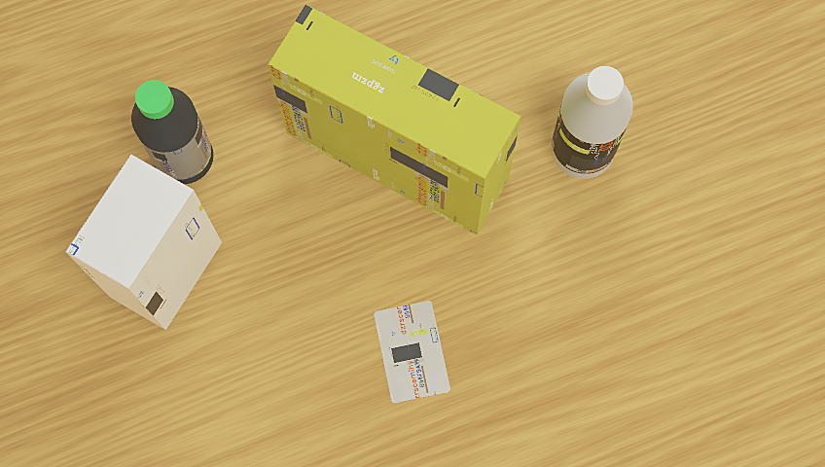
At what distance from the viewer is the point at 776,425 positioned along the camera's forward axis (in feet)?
3.958

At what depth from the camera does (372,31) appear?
4.306ft

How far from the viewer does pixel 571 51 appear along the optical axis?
4.283 feet

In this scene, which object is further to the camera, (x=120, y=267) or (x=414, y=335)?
(x=414, y=335)

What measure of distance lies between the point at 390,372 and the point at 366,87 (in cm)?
26.9

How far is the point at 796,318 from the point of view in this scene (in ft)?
4.044

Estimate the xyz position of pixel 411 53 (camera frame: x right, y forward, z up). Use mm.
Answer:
(-1, 1306, 173)

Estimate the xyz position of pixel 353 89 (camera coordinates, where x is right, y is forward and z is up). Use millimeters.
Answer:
(-49, 1114, 118)

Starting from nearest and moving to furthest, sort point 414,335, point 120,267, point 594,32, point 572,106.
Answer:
point 120,267 < point 572,106 < point 414,335 < point 594,32

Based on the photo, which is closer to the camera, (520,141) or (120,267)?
(120,267)

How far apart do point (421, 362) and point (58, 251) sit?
352 millimetres

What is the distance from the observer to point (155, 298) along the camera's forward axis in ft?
3.785

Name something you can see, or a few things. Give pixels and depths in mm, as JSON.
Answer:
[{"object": "box", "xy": [146, 241], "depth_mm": 1086}]

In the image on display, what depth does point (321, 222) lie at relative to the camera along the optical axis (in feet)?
4.136

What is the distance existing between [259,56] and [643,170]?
384 mm

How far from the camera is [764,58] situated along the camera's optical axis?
130.2 cm

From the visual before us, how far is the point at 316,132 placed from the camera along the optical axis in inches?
48.35

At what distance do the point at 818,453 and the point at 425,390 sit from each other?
0.353m
